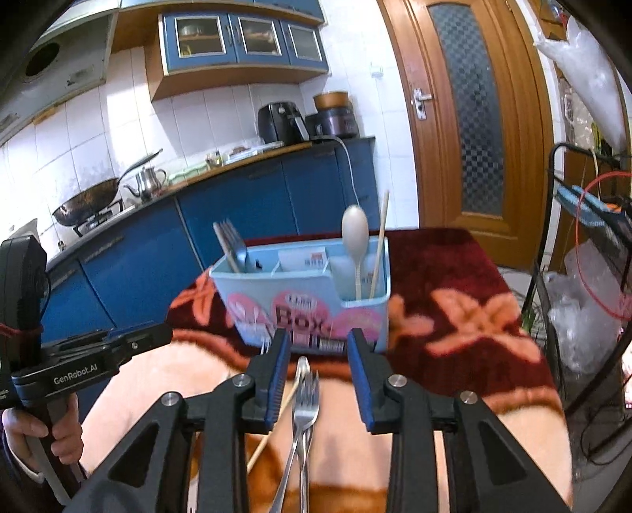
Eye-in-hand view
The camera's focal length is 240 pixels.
Answer this for the image: the point at column 295, row 293 closer to the camera than the point at column 208, row 111?

Yes.

Distance to the point at column 217, row 202 exceeds distance to the point at column 155, row 337 by how much?

~24.1 inches.

Please report the distance between the lens and the point at column 205, row 349.

~11.6 inches.

Is the distance from the camera to the point at column 337, row 124 smaller than the distance from the camera to the point at column 478, row 309?

No.

how far apart the point at column 478, row 309 and the point at column 217, row 202

~31.8 inches.

